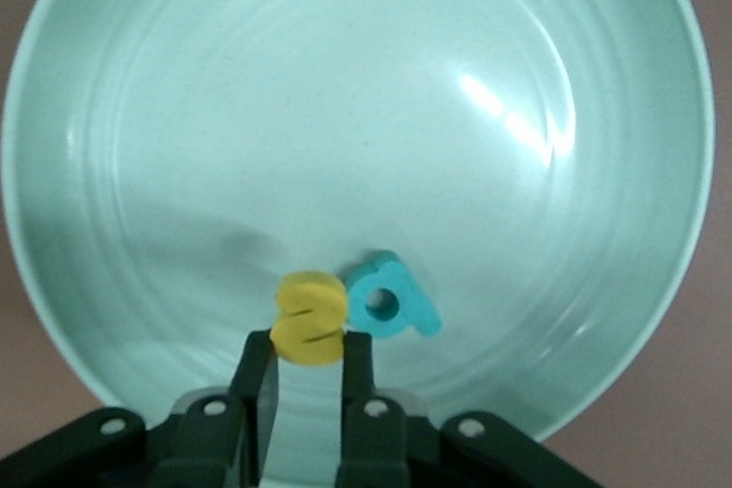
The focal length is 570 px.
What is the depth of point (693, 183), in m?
0.169
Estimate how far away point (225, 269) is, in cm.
17.5
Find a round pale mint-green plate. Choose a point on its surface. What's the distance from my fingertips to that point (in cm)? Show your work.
Where the fingertips would meet: at (313, 368), depth: about 16.4 cm
Round pale mint-green plate: at (349, 33), depth: about 16.6 cm
Ahead = object depth - fingertip depth = 16.6 - 16.4 = 0.2 cm
Right of the fingertips: about 1.0 cm
Down from the fingertips: about -9.7 cm
Total distance = sqrt(ahead^2 + right^2 + down^2) = sqrt(0.2^2 + 1.0^2 + (-9.7)^2) = 9.8 cm
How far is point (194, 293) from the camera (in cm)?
17.5
